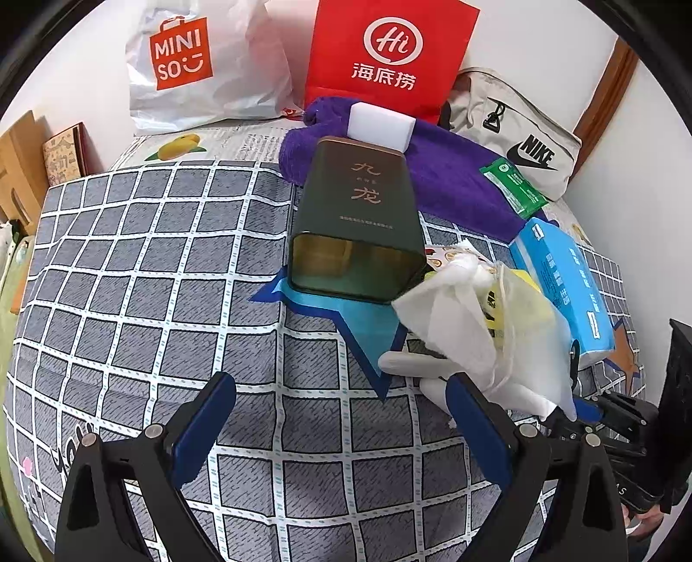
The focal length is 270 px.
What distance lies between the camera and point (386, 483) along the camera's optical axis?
13.0cm

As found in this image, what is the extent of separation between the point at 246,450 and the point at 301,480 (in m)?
0.03

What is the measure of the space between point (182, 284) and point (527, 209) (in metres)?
0.42

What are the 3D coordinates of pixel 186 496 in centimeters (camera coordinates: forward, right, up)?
(10.2, -9.0, -11.4)

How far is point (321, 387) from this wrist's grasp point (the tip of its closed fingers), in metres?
0.03

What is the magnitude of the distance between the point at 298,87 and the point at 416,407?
0.47 m

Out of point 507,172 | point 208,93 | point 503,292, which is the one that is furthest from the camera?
point 507,172

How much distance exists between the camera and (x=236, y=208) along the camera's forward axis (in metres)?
0.20

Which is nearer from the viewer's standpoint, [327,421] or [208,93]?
[327,421]

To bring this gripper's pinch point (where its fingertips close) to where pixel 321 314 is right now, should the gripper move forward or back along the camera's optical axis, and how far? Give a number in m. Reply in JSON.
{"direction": "forward", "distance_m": 0.051}

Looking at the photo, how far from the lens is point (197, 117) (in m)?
0.26

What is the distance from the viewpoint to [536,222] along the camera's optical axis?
219mm

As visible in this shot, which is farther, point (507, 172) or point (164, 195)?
point (507, 172)

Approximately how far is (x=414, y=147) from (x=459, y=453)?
38.6 cm

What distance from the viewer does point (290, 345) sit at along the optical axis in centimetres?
16.5

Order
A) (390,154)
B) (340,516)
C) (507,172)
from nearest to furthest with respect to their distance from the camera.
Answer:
(340,516), (390,154), (507,172)

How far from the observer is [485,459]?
0.07 metres

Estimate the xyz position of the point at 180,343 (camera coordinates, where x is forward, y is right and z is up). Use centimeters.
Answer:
(14.9, -10.5, -2.8)

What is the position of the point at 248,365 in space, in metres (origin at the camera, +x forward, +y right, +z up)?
(0.151, -0.056, -0.039)

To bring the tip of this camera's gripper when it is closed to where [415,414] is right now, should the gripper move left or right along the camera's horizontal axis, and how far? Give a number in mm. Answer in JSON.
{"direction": "right", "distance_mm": 48}

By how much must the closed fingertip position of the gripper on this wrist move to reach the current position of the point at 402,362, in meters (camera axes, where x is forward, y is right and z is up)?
(0.020, 0.036, -0.001)

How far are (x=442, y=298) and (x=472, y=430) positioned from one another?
6.4 cm

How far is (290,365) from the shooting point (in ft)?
0.52

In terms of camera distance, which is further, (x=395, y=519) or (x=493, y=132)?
(x=493, y=132)

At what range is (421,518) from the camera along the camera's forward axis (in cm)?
12.0

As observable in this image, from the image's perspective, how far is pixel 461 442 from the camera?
14.9 centimetres

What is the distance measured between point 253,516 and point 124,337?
145 millimetres
